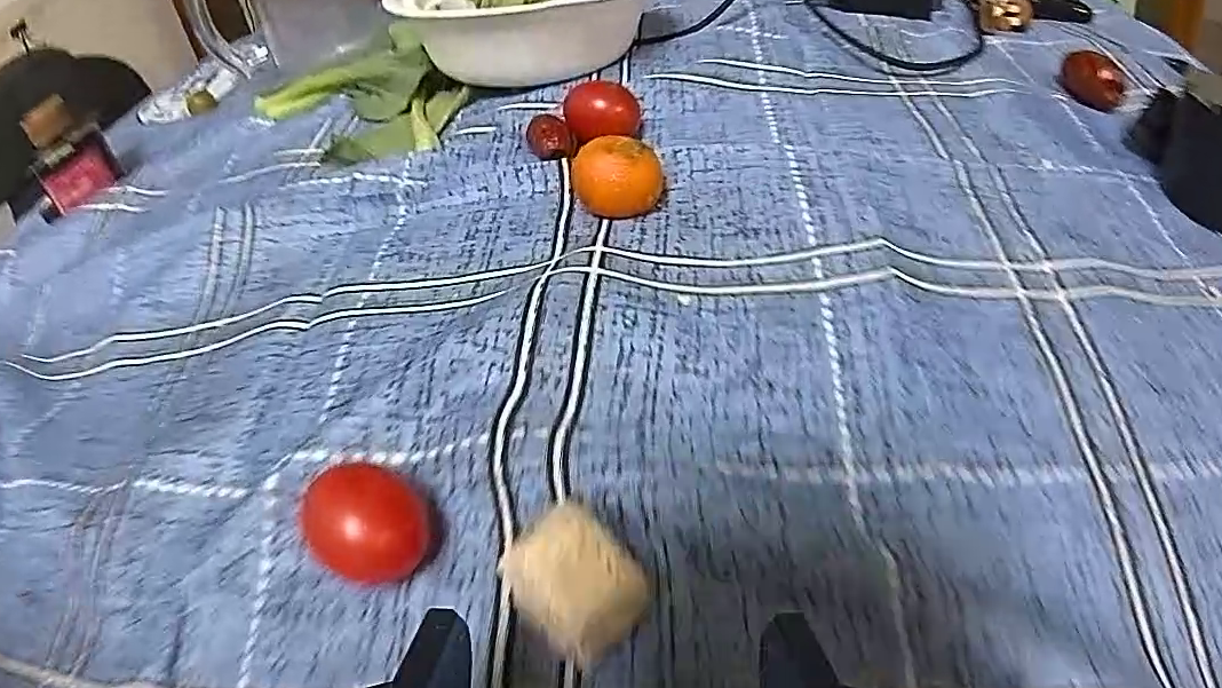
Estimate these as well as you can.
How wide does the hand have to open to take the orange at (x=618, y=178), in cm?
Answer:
About 3.3cm.
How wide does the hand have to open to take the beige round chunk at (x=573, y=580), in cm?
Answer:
About 2.9cm.
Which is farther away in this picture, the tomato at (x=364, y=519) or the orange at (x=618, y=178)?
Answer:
The farther one is the orange.
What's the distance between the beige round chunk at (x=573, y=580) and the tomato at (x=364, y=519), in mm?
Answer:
It comes to 53mm.
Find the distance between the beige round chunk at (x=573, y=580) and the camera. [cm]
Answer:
Depth: 13.4cm.
